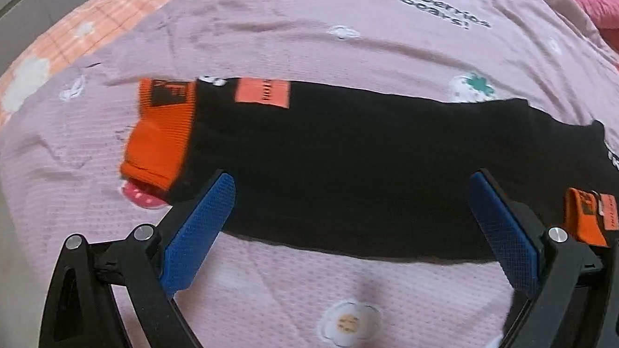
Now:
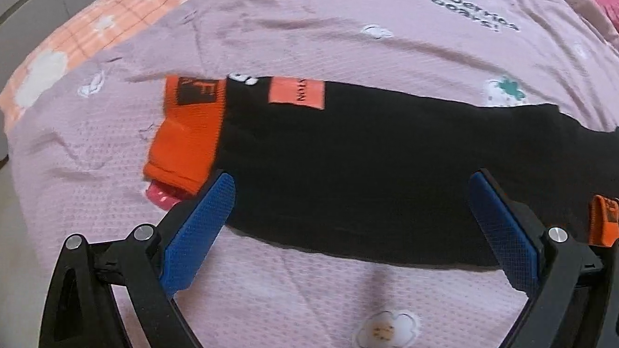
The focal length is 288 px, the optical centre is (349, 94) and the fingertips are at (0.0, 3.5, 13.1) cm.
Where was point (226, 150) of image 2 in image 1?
[197, 149]
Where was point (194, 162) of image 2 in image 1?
[166, 160]
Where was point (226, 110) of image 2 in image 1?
[195, 110]
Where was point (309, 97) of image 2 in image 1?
[275, 97]
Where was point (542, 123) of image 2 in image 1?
[511, 118]
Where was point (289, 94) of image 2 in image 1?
[255, 94]
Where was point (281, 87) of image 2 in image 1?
[247, 88]
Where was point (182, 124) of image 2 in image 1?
[155, 125]
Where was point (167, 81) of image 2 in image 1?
[141, 84]
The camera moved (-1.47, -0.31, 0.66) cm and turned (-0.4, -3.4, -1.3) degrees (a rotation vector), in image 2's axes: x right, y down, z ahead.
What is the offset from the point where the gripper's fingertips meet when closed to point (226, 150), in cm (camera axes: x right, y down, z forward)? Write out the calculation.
In image 1: (197, 149)
Lens distortion: too large to triangulate
Depth ≈ 17.5 cm
Right of the camera ≈ -8.1 cm
Down from the camera ≈ 3.7 cm
Offset = (right, down, depth) - fingertips = (-8.1, 3.7, 17.5) - (0.0, 3.5, 13.1) = (-8.1, 0.2, 4.4) cm
Is that point where the fingertips would close? no
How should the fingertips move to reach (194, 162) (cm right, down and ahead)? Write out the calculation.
In image 1: (166, 160)
Lens distortion: too large to triangulate
Depth ≈ 16.3 cm
Right of the camera ≈ -10.0 cm
Down from the camera ≈ 4.4 cm
Offset = (right, down, depth) - fingertips = (-10.0, 4.4, 16.3) - (0.0, 3.5, 13.1) = (-10.0, 0.9, 3.2) cm
Is that point where the fingertips would close? no
